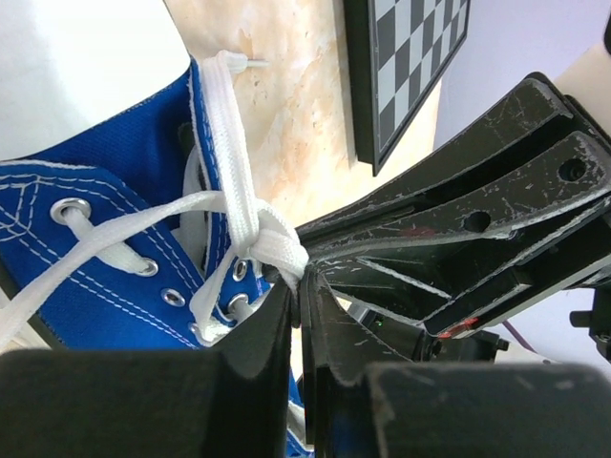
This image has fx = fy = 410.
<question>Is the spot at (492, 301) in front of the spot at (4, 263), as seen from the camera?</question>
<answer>no</answer>
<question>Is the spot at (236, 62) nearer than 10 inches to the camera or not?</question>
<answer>yes</answer>
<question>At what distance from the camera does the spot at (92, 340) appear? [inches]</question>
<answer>5.3</answer>
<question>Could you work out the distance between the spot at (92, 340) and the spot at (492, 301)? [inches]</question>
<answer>5.9</answer>
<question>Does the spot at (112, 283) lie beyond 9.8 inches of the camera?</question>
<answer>no</answer>
